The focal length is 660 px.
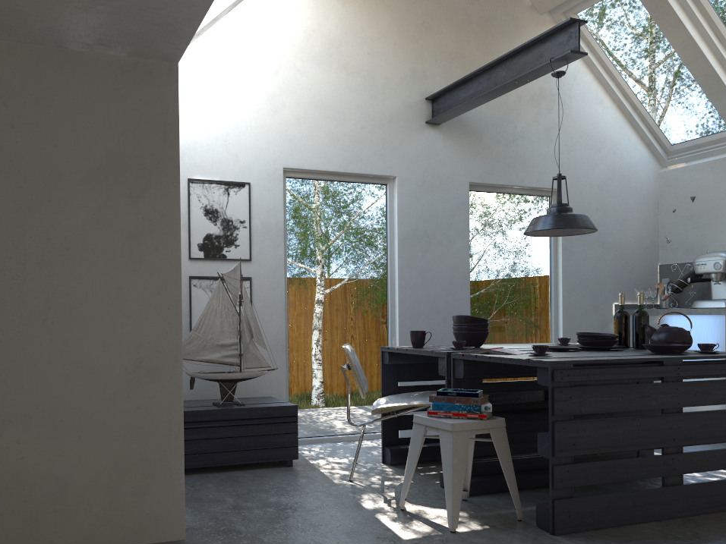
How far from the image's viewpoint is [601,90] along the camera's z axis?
21.6ft

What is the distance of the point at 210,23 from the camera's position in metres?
3.93

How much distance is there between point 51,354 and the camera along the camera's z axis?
2.61 meters

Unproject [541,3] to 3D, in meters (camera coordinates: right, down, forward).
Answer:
(1.54, -2.31, 6.21)

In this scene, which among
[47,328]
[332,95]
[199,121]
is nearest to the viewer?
[47,328]

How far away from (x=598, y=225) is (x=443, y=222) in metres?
1.66

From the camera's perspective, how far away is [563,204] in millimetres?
4366

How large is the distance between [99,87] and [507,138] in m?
4.05

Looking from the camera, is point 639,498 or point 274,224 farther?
point 274,224

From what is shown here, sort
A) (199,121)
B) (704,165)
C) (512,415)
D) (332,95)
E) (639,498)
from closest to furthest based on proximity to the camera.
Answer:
(639,498), (512,415), (199,121), (332,95), (704,165)

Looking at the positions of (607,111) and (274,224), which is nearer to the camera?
(274,224)

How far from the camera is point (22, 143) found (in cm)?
262

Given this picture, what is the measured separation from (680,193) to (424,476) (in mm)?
4072

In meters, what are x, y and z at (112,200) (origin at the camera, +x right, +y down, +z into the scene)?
(-1.07, -0.31, 2.77)

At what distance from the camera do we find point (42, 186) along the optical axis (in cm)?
264

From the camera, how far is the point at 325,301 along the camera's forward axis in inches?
207

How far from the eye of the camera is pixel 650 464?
3.36m

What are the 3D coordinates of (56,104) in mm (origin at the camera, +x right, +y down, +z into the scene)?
(-1268, -705, 2693)

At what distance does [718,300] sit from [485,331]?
254cm

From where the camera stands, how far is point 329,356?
5.25 meters

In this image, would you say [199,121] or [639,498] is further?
[199,121]

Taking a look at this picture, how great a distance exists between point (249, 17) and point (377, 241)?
1.96 metres

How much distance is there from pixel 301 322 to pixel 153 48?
9.05 ft
